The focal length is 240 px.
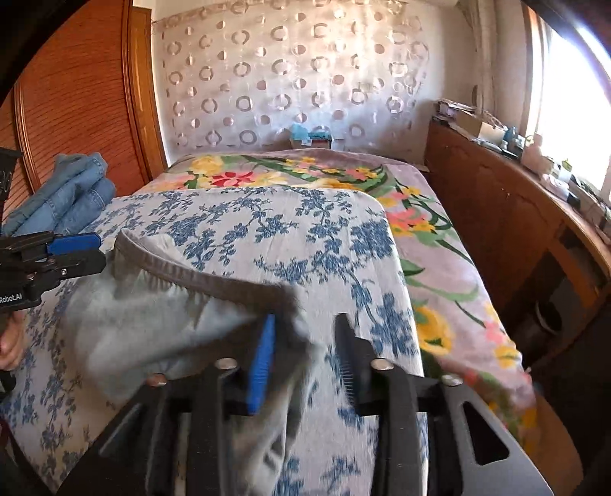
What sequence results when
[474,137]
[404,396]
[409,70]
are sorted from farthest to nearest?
[409,70]
[474,137]
[404,396]

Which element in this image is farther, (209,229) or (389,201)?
(389,201)

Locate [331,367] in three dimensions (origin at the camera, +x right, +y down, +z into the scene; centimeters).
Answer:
(2.0, 7.6, 15.9)

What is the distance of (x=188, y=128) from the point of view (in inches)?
67.14

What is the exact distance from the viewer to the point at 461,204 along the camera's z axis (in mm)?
1270

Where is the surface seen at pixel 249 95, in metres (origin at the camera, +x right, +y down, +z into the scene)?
(-0.442, -1.334, 1.535)

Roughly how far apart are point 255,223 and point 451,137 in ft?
5.583

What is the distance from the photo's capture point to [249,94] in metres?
1.525

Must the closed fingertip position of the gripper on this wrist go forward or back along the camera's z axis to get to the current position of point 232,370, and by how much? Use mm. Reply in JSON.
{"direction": "back", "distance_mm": 59}

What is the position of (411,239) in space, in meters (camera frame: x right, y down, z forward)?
(0.337, -0.072, 0.699)

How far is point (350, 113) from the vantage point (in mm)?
1604

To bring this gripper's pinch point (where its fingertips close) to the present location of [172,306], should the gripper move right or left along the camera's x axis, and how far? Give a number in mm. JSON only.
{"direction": "left", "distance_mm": 84}

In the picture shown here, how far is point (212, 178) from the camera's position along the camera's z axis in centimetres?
101.6

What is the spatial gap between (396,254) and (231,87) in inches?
78.15

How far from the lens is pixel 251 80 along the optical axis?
4.732 feet

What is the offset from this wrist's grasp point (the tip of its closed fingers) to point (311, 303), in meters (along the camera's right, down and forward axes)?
(0.005, -0.001, 0.074)

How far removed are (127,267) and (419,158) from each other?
216.0 centimetres

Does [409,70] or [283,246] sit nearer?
[283,246]

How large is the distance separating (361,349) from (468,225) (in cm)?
152.3

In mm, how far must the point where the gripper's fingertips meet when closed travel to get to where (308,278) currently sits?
96

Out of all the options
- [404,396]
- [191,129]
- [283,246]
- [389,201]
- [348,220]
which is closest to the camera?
[404,396]

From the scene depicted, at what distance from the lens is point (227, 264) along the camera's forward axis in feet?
0.769

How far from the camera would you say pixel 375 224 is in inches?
11.25

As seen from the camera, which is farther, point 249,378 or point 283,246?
point 283,246

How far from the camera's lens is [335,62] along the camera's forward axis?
4.336ft

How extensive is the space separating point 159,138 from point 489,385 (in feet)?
8.641

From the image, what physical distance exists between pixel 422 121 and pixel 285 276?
2.018 meters
